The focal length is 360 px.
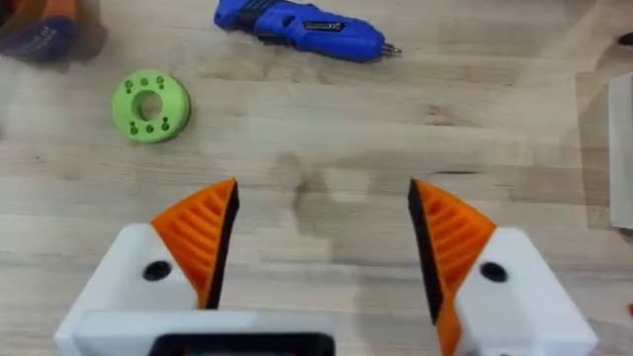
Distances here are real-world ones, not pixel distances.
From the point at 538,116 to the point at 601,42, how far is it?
0.125 metres

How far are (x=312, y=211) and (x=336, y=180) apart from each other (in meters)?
0.050

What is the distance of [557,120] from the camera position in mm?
460

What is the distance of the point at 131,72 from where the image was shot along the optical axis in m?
0.459

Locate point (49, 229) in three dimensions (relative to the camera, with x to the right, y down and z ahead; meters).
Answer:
(-0.342, 0.072, 0.456)

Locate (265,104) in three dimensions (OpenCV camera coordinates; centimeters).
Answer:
(-7.0, -8.7, 46.0)

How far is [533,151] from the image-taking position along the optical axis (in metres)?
0.459

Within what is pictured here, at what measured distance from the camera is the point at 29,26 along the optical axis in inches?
15.00

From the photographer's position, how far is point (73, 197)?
17.98 inches

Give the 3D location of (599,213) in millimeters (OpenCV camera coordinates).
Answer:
(354, 51, 458)

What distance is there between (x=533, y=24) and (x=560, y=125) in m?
0.134

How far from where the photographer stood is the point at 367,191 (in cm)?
45.8

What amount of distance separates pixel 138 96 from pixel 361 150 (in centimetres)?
28.3

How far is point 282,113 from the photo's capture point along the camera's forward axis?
0.460m

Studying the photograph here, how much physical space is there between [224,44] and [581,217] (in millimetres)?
504

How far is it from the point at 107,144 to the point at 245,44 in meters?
0.216

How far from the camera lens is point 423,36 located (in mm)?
461

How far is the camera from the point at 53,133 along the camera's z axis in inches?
18.01
